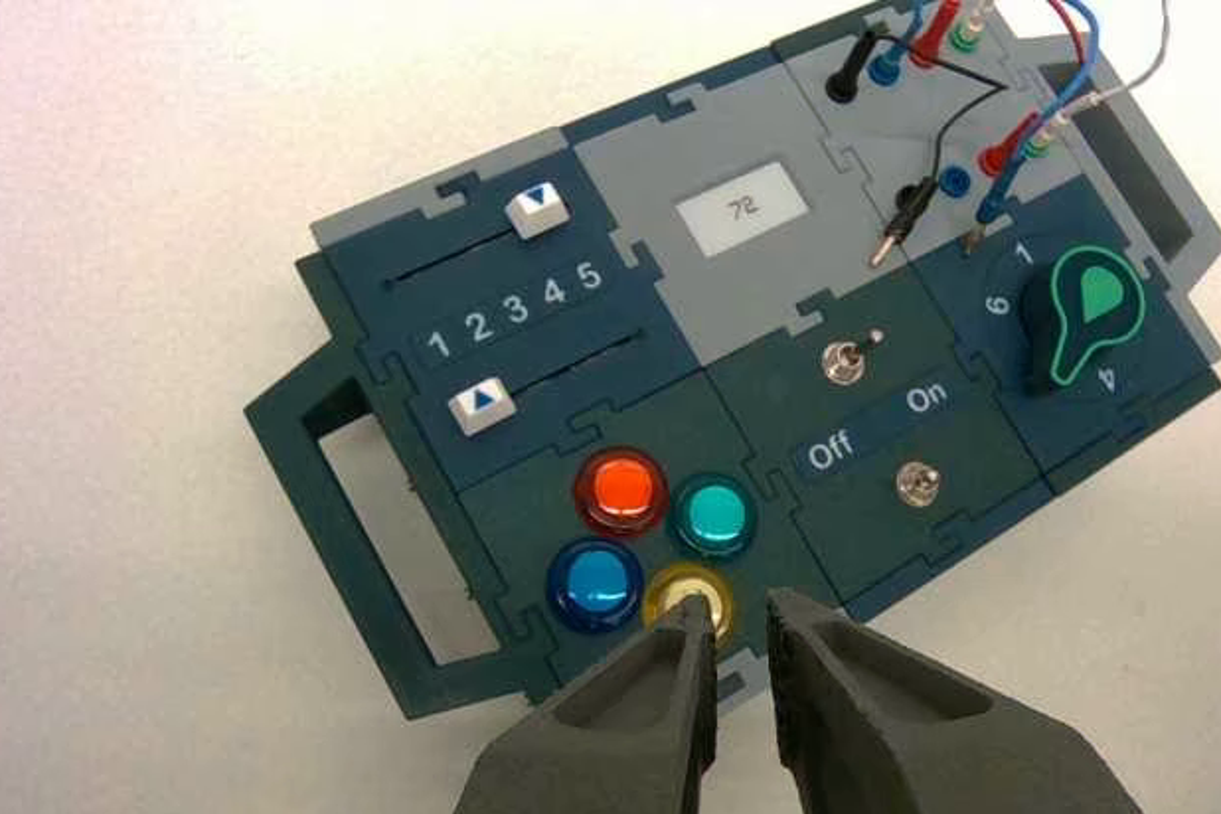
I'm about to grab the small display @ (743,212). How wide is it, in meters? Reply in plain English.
Measured across, the small display @ (743,212) comes to 0.025 meters.

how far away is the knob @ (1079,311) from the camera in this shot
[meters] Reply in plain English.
From the viewpoint of this photo, the knob @ (1079,311) is 0.327 meters away.

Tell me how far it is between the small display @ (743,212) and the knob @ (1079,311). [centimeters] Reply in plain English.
The 3D distance between the small display @ (743,212) and the knob @ (1079,311) comes to 13.4 centimeters.

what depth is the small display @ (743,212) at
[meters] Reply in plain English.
The camera sees the small display @ (743,212) at a depth of 0.332 meters.

